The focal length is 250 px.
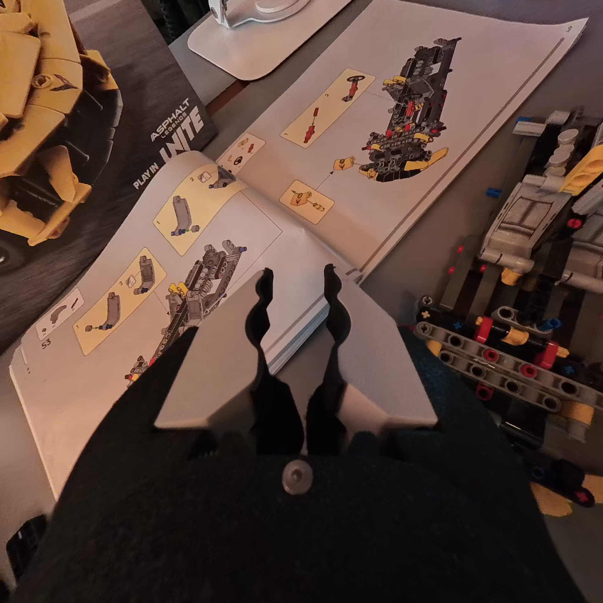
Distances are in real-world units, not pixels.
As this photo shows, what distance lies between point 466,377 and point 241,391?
12.8cm

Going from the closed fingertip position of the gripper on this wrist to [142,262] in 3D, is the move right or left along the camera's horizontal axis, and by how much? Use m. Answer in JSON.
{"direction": "left", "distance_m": 0.140}

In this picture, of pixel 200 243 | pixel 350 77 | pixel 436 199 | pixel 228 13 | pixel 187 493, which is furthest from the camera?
pixel 228 13

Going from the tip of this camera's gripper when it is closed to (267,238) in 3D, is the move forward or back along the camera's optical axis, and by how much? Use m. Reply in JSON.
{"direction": "forward", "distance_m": 0.037}

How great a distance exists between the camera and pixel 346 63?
24.9 cm

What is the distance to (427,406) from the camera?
0.067m

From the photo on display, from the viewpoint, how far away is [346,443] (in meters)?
0.152

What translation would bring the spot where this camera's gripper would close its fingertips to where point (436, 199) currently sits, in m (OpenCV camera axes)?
(0.098, -0.060, 0.032)

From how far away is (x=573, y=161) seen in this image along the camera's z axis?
0.140 m

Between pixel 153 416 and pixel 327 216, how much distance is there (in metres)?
0.174

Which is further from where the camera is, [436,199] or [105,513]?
[436,199]

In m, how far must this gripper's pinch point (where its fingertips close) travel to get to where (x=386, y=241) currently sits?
0.073

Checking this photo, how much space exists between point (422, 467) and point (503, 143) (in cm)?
23.6

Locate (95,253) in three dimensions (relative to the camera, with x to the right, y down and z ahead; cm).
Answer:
(-20.0, -4.6, 24.6)

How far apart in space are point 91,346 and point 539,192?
33.1cm

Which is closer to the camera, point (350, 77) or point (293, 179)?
point (293, 179)

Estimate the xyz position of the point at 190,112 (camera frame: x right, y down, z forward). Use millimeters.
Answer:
(-103, -175, 234)

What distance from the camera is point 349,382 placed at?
0.241 ft

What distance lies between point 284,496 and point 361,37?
373mm

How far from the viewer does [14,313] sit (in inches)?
8.97

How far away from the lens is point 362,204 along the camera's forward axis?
194 millimetres

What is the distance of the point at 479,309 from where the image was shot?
0.484 feet

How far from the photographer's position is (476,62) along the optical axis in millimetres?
212

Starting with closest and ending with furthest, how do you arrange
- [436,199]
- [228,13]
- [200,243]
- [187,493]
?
[187,493] < [436,199] < [200,243] < [228,13]

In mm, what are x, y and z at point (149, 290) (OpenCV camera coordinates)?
(-130, -10, 216)

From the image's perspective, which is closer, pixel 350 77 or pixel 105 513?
pixel 105 513

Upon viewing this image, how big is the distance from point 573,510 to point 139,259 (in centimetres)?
32.2
